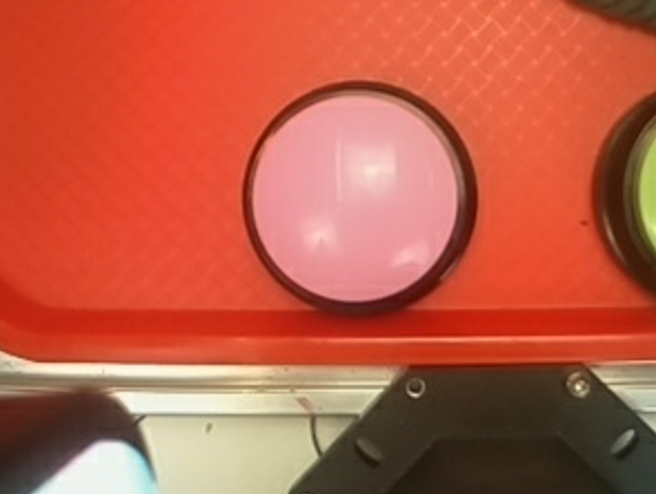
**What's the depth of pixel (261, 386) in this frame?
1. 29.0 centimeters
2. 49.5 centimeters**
1. 29.0 centimeters

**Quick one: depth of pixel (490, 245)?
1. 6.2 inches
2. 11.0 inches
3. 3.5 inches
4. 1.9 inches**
2. 11.0 inches

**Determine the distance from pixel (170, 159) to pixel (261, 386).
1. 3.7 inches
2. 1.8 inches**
1. 3.7 inches

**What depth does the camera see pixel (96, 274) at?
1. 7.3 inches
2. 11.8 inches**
2. 11.8 inches

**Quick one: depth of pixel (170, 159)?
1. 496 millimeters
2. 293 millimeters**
2. 293 millimeters

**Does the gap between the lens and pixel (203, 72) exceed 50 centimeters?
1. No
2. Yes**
1. No

